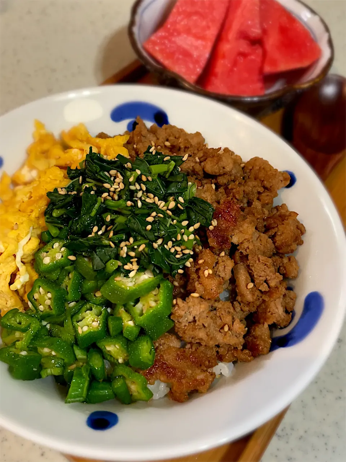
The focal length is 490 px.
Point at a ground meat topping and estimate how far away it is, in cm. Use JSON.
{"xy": [225, 261], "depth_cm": 25.0}
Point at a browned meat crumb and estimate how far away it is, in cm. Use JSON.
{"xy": [182, 367], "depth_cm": 23.9}
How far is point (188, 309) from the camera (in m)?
0.240
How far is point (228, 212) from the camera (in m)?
0.261
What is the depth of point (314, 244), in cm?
26.2
